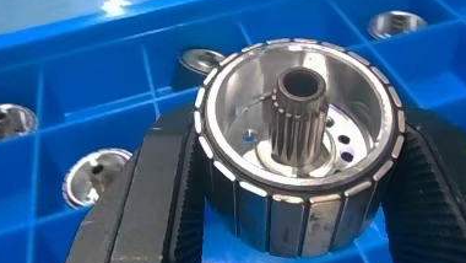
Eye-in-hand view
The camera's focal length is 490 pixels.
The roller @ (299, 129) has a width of 3.4 centimetres.
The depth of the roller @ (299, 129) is 7.8 centimetres.
